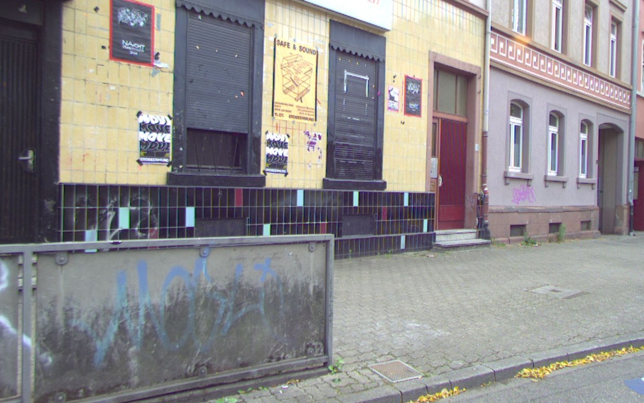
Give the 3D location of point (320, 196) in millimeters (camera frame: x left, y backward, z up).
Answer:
(24, -8404, 78)

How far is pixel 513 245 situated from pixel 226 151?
7.36 meters

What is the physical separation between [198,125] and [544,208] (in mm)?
10242

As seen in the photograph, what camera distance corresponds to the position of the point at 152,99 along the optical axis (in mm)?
6608

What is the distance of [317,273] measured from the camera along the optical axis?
7.26m

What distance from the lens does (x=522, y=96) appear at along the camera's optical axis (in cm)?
1297

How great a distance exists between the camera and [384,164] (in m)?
9.61

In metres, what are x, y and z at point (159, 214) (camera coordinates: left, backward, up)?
(2.04, -6.60, -0.16)

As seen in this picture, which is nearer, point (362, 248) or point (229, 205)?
point (229, 205)

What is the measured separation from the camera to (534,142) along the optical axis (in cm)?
1342

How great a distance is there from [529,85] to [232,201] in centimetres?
920

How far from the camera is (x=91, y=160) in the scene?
243 inches

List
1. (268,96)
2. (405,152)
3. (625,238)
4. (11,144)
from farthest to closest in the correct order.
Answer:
(625,238)
(405,152)
(268,96)
(11,144)

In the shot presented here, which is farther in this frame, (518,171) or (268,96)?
(518,171)

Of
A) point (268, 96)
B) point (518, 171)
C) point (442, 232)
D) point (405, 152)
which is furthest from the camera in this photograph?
point (518, 171)

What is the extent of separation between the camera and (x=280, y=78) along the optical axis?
7.93 m

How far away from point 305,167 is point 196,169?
1859mm

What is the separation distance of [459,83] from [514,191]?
304 cm

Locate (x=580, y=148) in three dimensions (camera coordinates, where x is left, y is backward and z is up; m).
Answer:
(-7.76, -15.45, 1.53)

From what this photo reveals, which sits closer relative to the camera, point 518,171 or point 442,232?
point 442,232

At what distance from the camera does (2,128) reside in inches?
225

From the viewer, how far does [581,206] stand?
15.4m

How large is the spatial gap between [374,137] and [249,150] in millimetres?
2717
